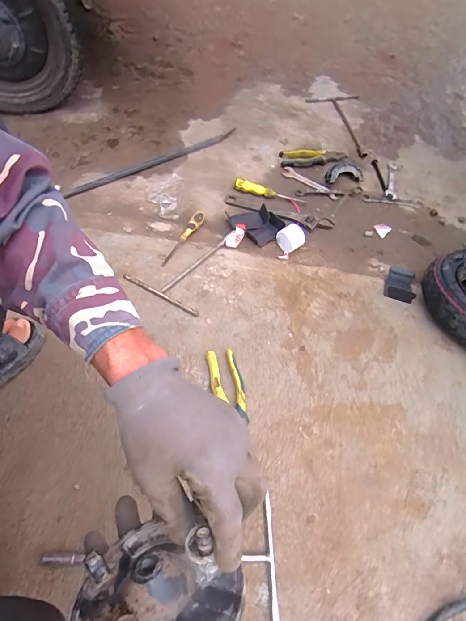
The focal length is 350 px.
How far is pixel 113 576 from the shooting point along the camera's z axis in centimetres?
26.9

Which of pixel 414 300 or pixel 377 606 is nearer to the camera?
pixel 377 606

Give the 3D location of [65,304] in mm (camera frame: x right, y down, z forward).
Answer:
(-140, -4, 288)

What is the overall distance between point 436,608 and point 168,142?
45.01 inches

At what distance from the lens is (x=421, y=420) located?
58.2 cm

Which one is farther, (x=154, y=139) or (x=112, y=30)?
(x=112, y=30)

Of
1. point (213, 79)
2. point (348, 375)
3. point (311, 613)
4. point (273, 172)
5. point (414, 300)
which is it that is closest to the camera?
point (311, 613)

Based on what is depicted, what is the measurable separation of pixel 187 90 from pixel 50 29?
397 mm

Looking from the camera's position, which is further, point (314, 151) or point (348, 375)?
point (314, 151)

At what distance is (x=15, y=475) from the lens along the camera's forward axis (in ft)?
1.573

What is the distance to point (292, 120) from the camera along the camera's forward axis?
111.7 centimetres

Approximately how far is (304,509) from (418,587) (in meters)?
0.161

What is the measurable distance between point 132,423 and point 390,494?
0.436 metres

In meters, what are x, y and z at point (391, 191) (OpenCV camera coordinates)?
(0.431, -0.323, 0.984)

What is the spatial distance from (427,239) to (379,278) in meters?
0.199

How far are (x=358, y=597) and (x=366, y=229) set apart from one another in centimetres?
77.8

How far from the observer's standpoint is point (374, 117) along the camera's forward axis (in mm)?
1125

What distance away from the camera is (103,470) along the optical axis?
1.639ft

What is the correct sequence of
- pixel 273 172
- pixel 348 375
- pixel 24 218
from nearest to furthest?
pixel 24 218 → pixel 348 375 → pixel 273 172

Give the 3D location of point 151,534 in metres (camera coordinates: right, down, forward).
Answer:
(-0.072, 0.197, 0.299)

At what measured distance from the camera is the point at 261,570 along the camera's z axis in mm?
436

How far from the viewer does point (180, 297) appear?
0.714 m

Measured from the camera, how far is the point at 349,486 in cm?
51.0
